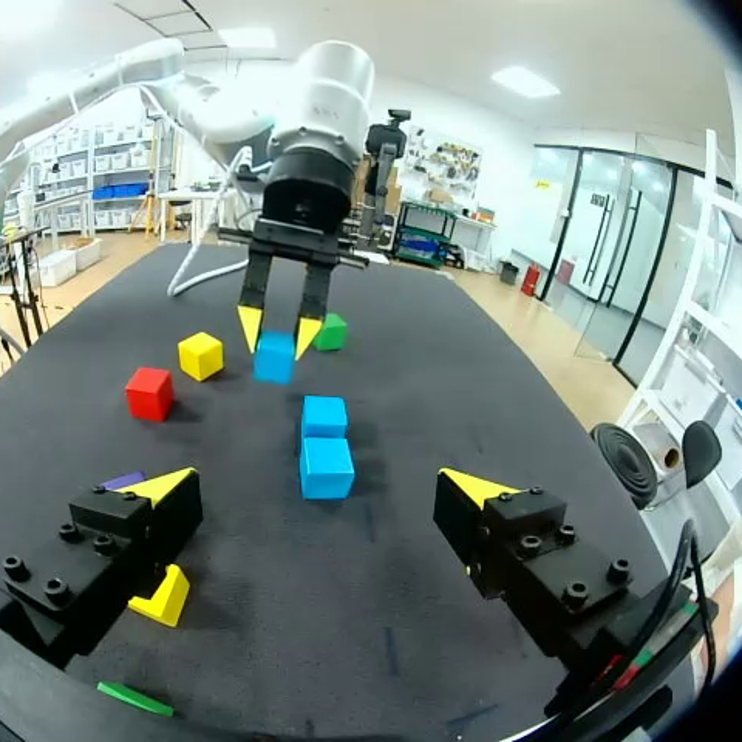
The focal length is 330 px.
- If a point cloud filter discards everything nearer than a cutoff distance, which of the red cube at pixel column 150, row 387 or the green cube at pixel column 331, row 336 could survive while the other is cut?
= the green cube
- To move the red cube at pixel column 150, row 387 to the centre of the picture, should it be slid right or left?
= right
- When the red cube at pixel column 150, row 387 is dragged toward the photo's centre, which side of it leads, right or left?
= right
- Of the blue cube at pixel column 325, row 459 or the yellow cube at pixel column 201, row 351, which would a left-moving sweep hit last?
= the yellow cube
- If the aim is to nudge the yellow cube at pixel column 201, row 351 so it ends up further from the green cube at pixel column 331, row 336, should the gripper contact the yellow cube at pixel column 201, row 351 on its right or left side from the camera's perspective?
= right
